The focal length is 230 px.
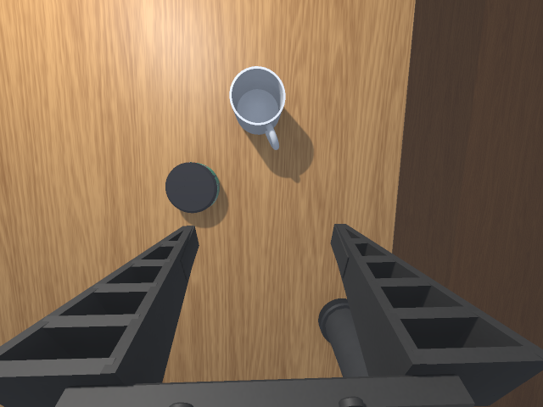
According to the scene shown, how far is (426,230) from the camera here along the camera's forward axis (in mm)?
1404

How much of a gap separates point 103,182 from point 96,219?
0.222ft

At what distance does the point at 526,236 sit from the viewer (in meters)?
1.445

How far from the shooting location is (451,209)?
1.395 metres

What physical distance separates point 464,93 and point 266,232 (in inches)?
61.11

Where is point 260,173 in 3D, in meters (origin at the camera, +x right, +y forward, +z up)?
(-0.019, 0.421, 0.054)

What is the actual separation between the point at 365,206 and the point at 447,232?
1.332 metres

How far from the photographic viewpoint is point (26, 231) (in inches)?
16.23

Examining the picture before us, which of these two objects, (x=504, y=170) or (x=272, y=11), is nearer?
(x=272, y=11)

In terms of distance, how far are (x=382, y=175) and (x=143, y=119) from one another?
1.429 feet

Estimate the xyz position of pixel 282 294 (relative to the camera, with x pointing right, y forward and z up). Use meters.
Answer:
(0.021, 0.454, -0.178)

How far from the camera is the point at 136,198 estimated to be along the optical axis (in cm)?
41.5

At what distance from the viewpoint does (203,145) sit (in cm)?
40.9

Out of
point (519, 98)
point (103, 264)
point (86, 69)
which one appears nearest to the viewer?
point (86, 69)

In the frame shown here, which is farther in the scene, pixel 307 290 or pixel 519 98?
pixel 519 98

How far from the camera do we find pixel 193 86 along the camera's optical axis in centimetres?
39.5

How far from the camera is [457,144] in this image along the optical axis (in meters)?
1.345
